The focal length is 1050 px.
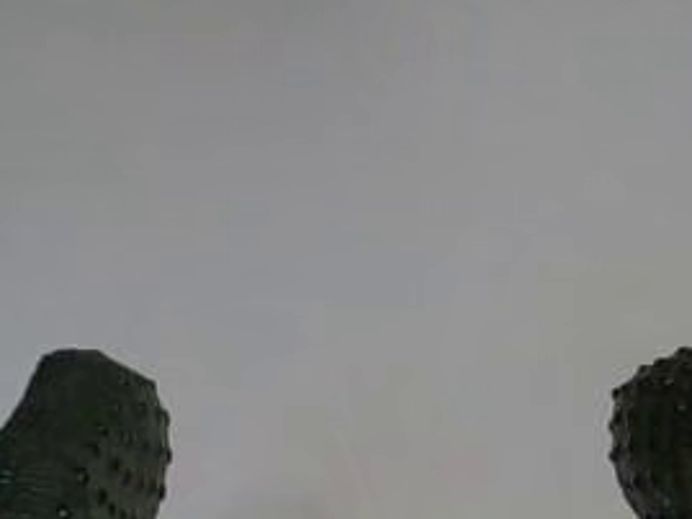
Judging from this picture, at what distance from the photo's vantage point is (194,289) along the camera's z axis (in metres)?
0.213

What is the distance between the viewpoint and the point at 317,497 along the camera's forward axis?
15.5 centimetres

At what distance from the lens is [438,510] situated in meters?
0.148

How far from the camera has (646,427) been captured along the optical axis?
0.101m

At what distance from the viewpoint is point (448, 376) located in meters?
0.171

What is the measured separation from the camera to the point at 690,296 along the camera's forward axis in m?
0.178
